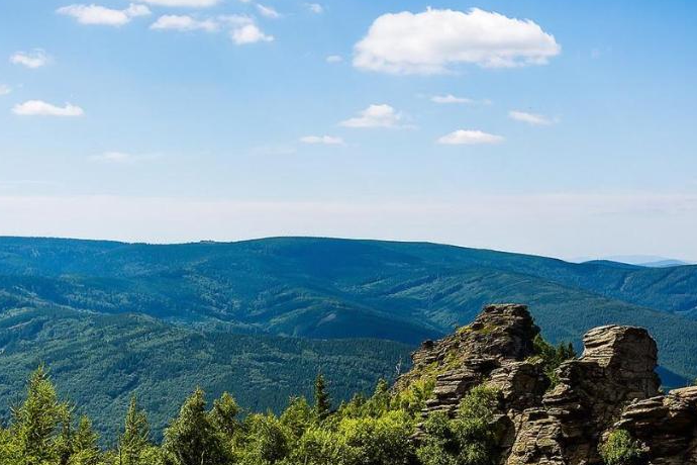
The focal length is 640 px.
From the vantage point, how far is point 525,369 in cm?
5325

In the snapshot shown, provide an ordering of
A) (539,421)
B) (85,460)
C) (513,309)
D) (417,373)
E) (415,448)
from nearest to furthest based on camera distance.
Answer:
1. (85,460)
2. (539,421)
3. (415,448)
4. (513,309)
5. (417,373)

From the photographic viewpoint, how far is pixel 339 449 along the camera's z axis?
5141 cm

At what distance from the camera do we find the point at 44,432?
20406 mm

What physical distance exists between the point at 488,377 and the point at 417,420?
765cm

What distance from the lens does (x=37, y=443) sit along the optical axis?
19.4 m

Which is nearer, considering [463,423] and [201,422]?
[463,423]

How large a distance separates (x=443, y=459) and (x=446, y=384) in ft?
35.7

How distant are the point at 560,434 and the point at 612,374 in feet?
21.1

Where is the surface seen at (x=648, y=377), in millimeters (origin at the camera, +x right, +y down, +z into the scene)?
(21412, 10684, 47657)

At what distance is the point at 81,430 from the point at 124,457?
23.4 metres

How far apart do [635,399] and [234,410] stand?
44.8 m

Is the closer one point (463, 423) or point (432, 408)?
point (463, 423)

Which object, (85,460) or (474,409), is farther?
(474,409)

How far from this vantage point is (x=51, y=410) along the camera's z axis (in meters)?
20.5

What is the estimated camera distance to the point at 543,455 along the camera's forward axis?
4322 centimetres

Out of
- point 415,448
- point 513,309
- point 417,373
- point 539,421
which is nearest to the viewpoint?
point 539,421

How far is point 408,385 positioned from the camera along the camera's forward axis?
257ft

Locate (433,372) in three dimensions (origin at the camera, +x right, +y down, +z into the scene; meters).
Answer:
(9.53, 16.32, 73.52)

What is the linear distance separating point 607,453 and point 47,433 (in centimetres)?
3048

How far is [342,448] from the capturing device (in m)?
51.4

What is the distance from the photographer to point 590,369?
45409 millimetres

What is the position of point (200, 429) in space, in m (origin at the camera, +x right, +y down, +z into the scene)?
(-13.96, 18.62, 58.19)
